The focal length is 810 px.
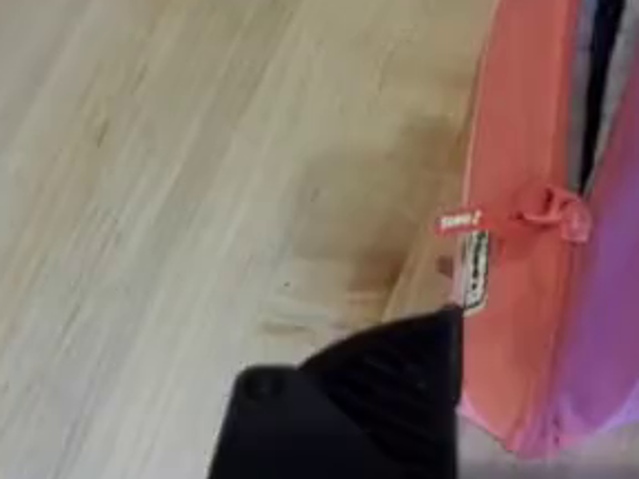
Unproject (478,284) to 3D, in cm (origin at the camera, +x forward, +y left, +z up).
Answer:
(26.5, -5.3, -1.5)

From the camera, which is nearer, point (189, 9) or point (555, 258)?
point (555, 258)

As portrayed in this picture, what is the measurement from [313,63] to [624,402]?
0.664ft

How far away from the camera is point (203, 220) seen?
0.358 meters

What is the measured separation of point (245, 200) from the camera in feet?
1.172

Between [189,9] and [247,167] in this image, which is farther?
[189,9]

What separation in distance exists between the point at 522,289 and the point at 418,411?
12.2cm

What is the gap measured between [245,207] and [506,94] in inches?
5.23

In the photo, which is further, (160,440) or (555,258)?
(160,440)

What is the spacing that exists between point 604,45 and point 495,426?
13.3 centimetres

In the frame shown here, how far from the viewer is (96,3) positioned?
40.6cm

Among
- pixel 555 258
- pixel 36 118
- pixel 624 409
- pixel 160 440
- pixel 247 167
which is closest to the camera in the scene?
pixel 555 258

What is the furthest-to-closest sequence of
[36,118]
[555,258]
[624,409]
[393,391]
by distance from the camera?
[36,118], [624,409], [555,258], [393,391]

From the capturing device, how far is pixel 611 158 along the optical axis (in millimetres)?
240

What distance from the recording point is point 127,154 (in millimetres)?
375

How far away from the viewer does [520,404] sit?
257mm

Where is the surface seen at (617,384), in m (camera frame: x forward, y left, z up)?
(0.266, -0.103, -0.050)

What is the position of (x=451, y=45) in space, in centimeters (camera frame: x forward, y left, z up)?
(36.5, -6.0, 8.7)

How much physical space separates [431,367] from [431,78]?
0.774 feet

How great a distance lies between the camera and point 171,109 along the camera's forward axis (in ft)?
1.243

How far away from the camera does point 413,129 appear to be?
0.354 m

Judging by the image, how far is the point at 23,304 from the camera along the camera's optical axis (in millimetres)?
359

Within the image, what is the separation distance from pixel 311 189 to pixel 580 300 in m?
0.148
